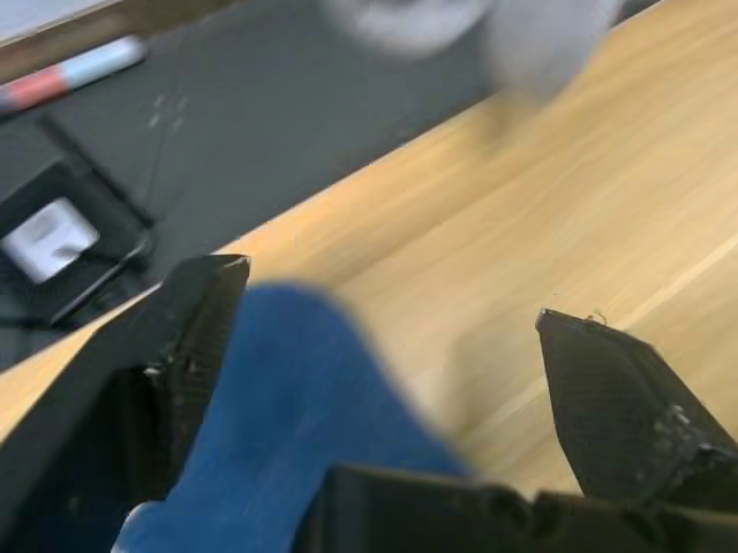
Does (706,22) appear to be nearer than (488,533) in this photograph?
No

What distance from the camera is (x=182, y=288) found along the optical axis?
7.5 centimetres

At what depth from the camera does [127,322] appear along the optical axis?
0.07m

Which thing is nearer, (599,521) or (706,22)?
(599,521)

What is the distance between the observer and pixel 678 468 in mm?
64

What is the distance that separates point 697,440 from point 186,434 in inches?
2.93

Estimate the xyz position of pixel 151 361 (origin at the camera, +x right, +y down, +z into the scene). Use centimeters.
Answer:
(-2.9, 1.2, 6.1)

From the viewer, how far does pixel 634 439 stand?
0.231 ft

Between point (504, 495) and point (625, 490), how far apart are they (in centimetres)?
2.8

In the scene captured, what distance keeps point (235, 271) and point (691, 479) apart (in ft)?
0.27

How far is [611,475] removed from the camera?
0.241 ft

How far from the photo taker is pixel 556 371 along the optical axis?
9.7 cm

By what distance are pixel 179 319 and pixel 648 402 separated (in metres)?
0.07

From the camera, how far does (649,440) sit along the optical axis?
6.8 centimetres

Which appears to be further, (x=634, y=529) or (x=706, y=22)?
(x=706, y=22)

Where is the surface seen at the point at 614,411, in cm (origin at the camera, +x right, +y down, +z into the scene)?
(4.2, 2.3, 7.5)

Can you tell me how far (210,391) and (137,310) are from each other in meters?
0.02

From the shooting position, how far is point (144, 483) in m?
0.07

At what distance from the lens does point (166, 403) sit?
0.207 ft

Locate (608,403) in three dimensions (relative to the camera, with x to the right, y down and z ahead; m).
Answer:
(0.042, 0.022, 0.077)
